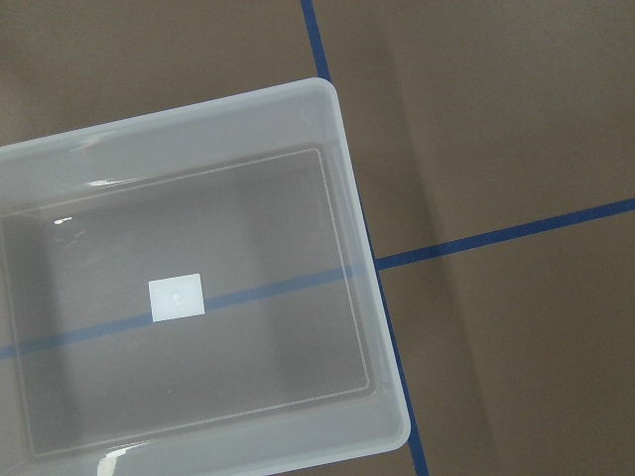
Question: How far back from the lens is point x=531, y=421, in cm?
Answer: Around 38 centimeters

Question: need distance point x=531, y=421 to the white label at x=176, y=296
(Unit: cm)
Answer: Around 31 centimeters

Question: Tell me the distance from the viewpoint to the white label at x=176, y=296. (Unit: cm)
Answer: Around 39 centimeters

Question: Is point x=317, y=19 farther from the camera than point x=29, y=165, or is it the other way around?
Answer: Point x=317, y=19

